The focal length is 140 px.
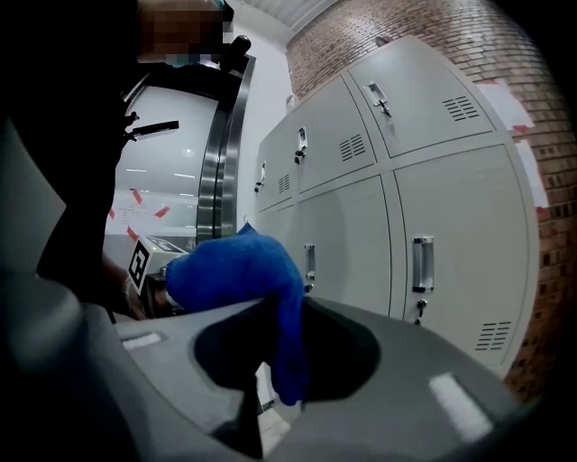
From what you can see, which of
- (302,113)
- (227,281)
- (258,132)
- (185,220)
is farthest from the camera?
(258,132)

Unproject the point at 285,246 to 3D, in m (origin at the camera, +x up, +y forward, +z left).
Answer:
(-0.064, 0.510, 0.016)

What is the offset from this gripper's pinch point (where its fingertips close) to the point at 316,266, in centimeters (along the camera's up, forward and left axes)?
(-5.6, 28.7, -8.8)

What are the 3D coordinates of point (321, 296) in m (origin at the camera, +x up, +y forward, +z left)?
(-0.195, 0.371, -0.094)

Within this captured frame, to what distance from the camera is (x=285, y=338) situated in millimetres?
88

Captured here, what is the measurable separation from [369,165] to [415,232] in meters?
0.183

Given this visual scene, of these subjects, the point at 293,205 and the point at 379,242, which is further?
the point at 293,205

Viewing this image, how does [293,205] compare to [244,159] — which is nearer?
[293,205]

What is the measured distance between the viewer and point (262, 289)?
0.089 m

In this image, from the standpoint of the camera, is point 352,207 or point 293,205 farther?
point 293,205

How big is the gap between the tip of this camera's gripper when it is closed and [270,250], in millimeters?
41

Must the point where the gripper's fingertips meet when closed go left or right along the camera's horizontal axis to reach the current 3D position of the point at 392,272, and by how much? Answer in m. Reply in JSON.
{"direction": "right", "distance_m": 0.222}

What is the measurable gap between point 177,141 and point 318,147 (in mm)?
947

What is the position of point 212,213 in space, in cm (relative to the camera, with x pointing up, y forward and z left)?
(9.7, 73.7, 45.4)

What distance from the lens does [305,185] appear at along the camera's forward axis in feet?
1.461

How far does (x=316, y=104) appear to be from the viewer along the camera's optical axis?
40.8cm

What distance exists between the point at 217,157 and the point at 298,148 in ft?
1.984

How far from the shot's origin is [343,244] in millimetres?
333

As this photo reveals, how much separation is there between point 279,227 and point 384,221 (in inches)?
14.92

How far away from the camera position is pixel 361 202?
0.300 meters

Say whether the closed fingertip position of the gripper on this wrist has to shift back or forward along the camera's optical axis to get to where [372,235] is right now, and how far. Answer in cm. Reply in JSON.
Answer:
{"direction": "forward", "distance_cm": 17.1}

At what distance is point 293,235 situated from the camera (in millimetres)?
478

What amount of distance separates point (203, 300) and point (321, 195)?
38.2 cm

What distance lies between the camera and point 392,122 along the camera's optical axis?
228 millimetres

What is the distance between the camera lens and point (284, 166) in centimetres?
54.0

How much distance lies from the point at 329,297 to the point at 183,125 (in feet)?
4.305

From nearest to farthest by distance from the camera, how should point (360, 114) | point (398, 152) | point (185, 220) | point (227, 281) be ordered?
point (227, 281)
point (398, 152)
point (360, 114)
point (185, 220)
